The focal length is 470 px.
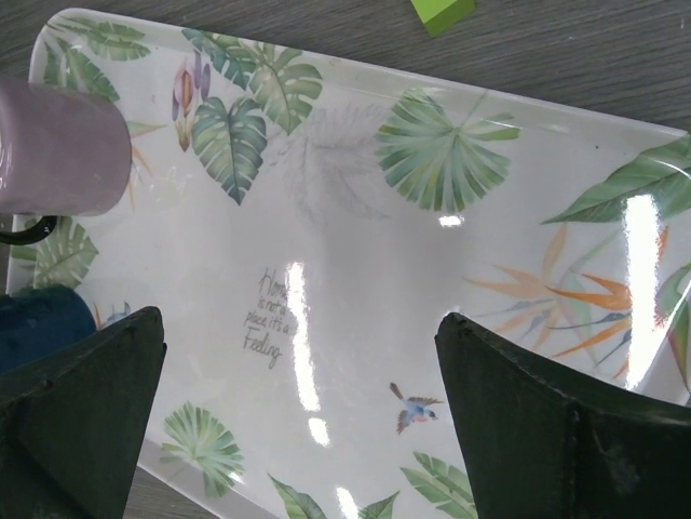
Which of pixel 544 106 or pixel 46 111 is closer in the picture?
pixel 544 106

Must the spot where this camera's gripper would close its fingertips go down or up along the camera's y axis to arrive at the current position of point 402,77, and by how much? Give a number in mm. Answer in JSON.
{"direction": "up", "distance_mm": 114}

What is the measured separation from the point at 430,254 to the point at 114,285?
0.236 m

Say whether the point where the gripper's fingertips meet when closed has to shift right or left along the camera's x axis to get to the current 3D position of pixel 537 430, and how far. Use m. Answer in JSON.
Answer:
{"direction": "right", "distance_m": 0.050}

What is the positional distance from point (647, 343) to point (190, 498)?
11.95 inches

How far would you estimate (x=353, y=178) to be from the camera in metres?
0.270

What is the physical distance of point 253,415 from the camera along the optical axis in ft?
1.022

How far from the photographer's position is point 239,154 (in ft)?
0.958

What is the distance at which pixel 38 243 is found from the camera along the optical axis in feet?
1.202

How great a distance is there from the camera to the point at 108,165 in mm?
306

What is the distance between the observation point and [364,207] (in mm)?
270

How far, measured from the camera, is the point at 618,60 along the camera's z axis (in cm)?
22.8

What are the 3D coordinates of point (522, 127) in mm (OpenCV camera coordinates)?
(87, -66, 240)

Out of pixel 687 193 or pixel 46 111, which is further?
pixel 46 111

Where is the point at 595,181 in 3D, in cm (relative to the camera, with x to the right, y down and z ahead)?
(11.9, -3.8, 23.3)

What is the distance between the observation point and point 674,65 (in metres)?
0.222

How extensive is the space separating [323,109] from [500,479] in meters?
0.220

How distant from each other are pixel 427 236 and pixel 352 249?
0.142ft

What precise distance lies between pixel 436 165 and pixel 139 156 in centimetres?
20.5

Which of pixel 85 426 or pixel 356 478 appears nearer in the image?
pixel 85 426

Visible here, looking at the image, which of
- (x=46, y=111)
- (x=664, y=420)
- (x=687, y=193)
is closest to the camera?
(x=664, y=420)

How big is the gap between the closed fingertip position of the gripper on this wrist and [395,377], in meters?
0.143

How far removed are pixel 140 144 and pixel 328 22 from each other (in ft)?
0.500

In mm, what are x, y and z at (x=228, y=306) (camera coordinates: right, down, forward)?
(-79, 31, 307)

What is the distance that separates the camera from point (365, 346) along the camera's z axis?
279 millimetres

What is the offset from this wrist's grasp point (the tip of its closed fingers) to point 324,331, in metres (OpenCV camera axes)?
(0.002, 0.024, 0.138)

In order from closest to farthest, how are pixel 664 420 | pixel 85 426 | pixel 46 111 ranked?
pixel 664 420 < pixel 85 426 < pixel 46 111
